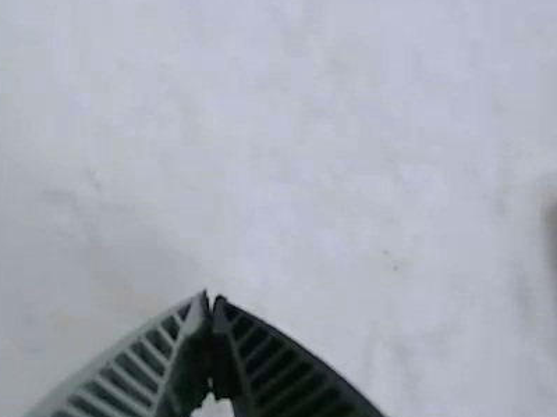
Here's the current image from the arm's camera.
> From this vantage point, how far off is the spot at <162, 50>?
around 12.6 centimetres
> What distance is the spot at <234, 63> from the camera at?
around 12.6 centimetres
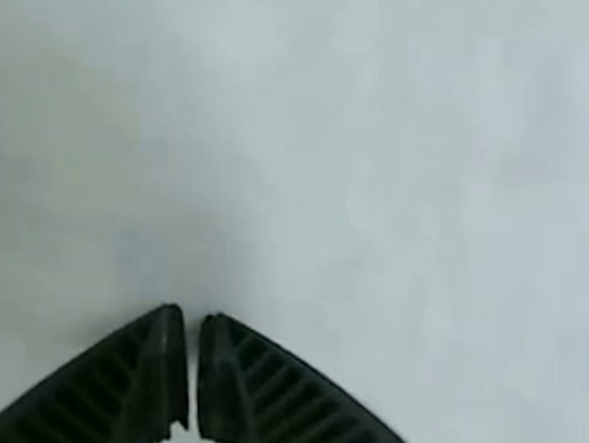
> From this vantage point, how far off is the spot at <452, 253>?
around 12.6 centimetres
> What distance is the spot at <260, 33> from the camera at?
around 11.0 centimetres
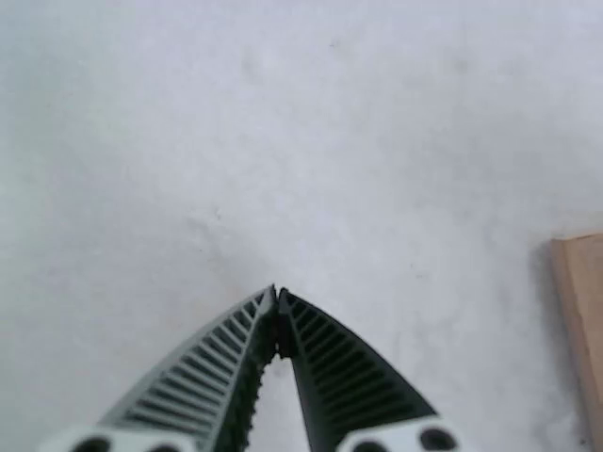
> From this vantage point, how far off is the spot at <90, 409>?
around 14.3 centimetres
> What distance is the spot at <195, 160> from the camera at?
around 13.2 centimetres
